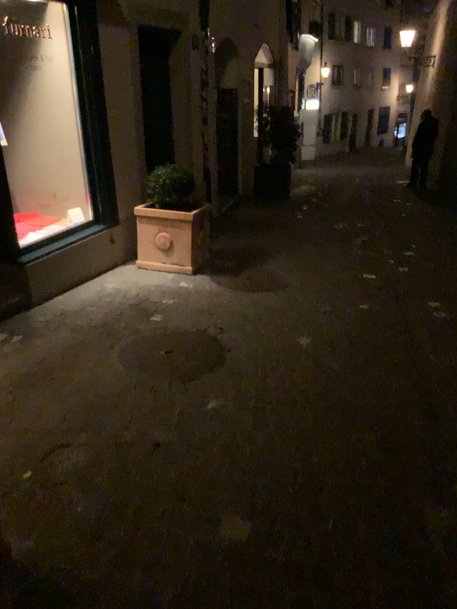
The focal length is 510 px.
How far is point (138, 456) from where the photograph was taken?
2.15m

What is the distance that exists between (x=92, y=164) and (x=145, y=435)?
2.85m

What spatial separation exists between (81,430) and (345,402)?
51.0 inches

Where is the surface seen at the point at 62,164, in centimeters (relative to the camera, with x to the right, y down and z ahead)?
(-151, -122, 465)

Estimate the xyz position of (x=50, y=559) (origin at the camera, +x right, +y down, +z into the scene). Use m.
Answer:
(-0.58, 0.85, 1.65)

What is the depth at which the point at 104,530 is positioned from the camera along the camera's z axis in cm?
177

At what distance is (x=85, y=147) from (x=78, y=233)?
0.74m

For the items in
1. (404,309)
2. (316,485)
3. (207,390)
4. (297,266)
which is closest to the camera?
(316,485)

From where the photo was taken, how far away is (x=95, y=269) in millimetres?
4449

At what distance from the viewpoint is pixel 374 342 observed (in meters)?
3.25

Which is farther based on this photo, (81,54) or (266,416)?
(81,54)

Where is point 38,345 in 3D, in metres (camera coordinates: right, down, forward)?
(-1.17, 0.29, 3.13)

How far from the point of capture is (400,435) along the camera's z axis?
232 cm

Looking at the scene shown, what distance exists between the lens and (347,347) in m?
3.17

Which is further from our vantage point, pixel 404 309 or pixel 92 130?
pixel 92 130

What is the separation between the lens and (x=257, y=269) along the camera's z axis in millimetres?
4695

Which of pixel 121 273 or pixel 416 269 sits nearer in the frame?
pixel 121 273

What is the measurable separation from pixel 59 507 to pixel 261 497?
0.75 metres

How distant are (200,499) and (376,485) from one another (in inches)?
27.4

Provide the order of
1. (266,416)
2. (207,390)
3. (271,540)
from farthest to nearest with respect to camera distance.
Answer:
(207,390)
(266,416)
(271,540)

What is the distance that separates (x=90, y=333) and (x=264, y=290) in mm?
1487

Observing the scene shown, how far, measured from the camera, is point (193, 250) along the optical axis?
15.3 feet

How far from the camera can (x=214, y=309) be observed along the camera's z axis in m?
3.74
